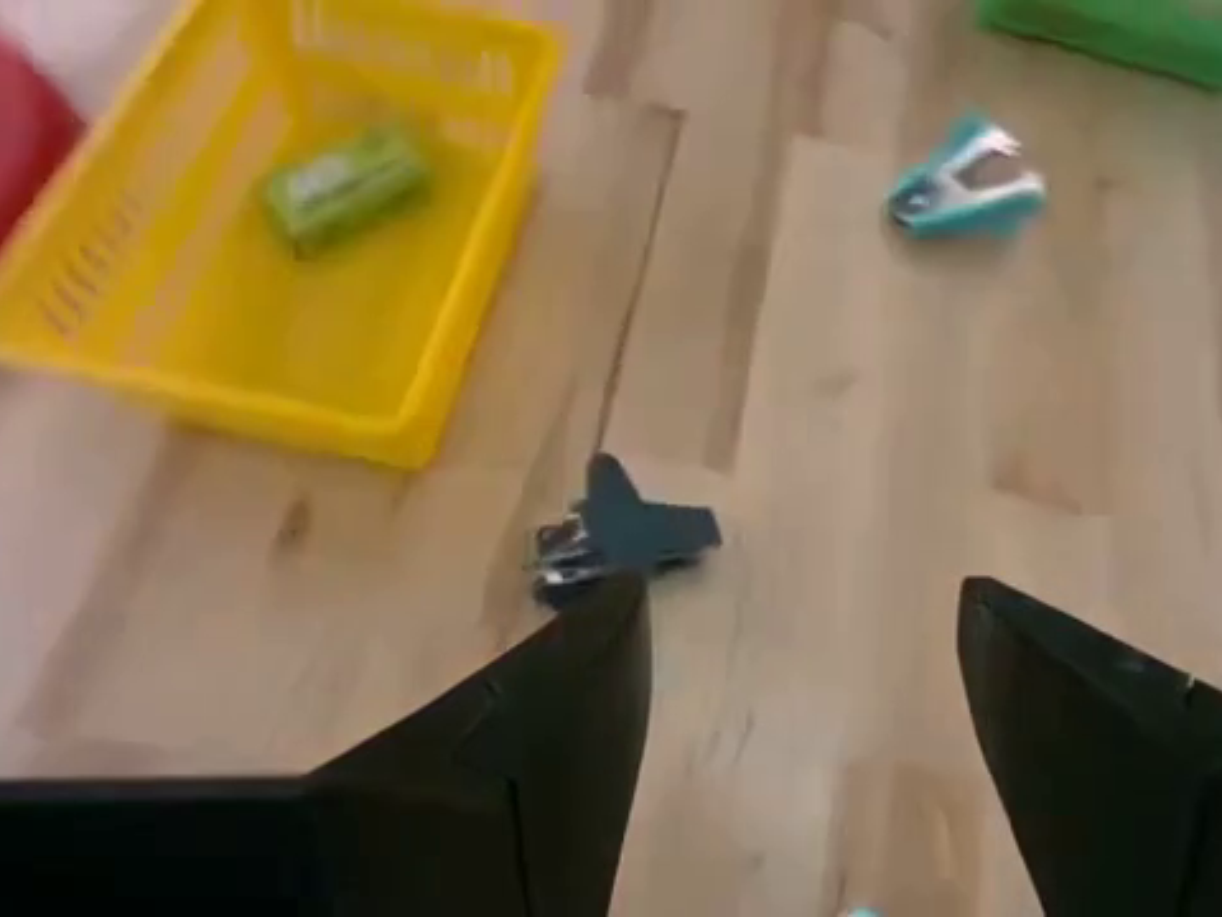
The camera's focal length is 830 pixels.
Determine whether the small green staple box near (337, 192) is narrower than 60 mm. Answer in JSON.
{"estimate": true}
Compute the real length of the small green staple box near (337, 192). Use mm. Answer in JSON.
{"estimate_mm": 56}
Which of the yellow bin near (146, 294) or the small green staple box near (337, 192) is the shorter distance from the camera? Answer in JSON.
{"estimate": "yellow bin"}
